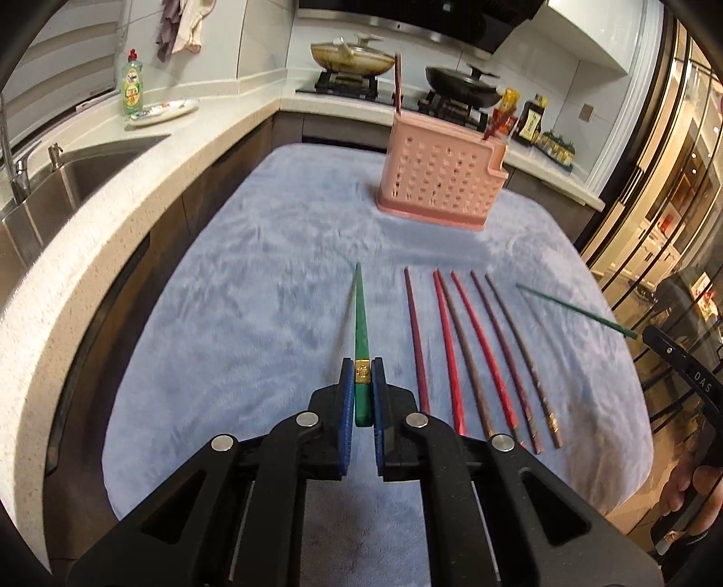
Camera-to-pixel (190, 297) range?
I'd say 24.2 cm.
Determine whether pixel (422, 438) or pixel (493, 109) is closer to the camera.
Pixel (422, 438).
Can you measure pixel (493, 109) to pixel (578, 415)?
My estimate is 140.7 cm.
